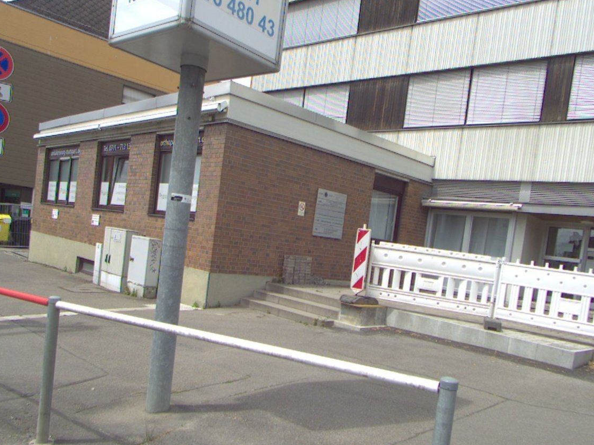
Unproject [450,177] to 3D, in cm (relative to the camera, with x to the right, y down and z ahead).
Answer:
(427, -119, 1496)

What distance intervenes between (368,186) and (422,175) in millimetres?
2386

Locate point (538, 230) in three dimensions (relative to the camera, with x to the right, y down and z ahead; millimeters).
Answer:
(6483, 238, 14369)

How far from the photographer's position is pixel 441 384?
5.83 meters

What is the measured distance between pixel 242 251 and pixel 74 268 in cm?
695

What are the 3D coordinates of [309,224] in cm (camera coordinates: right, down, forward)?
(28, 7, 1199)

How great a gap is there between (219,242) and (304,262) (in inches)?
87.2

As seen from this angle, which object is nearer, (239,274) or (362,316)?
(362,316)

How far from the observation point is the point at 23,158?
83.8ft

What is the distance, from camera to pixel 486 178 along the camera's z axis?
14.3 metres

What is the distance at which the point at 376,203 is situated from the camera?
14.3m

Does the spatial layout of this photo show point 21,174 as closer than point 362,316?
No

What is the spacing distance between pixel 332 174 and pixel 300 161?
1.09 meters

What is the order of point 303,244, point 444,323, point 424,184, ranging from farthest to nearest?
1. point 424,184
2. point 303,244
3. point 444,323

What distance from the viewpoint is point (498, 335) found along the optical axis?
7895 millimetres

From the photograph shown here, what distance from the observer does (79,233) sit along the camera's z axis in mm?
15115

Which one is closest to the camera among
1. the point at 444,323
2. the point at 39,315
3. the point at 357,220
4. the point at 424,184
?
the point at 39,315

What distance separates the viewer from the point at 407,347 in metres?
7.80

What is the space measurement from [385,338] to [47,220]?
13017 millimetres

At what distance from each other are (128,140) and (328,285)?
622cm

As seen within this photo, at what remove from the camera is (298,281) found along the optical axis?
11551 mm

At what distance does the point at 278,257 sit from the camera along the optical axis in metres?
11.4

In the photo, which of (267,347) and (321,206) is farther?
(321,206)
